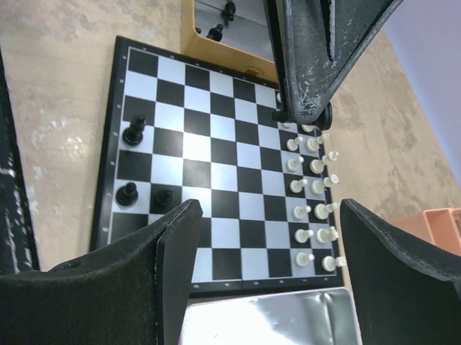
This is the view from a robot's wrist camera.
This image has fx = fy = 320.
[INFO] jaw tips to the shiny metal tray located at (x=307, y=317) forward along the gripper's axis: 2 centimetres
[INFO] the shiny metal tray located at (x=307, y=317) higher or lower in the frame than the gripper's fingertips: lower
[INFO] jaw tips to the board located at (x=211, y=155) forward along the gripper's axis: 16 centimetres
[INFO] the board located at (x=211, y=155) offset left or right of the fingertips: left: 7 centimetres
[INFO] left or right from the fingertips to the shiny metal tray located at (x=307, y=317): right
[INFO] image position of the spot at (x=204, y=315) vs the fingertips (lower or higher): lower
